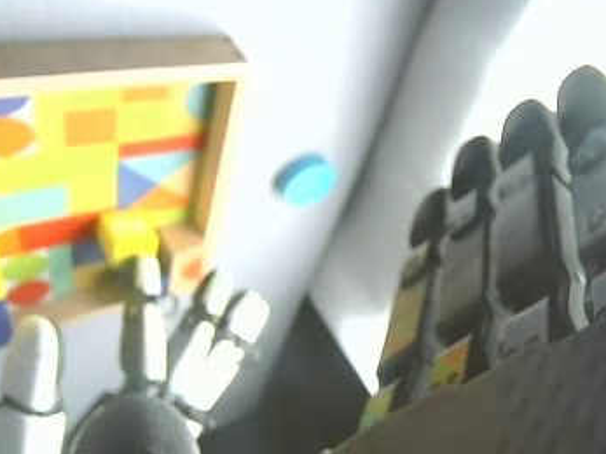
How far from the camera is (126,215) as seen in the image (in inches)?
15.80

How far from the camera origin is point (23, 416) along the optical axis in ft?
0.969

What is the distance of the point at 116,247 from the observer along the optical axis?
38.9 centimetres

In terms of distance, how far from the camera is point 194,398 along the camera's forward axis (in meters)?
0.315

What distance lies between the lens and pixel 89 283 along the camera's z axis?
0.438 meters
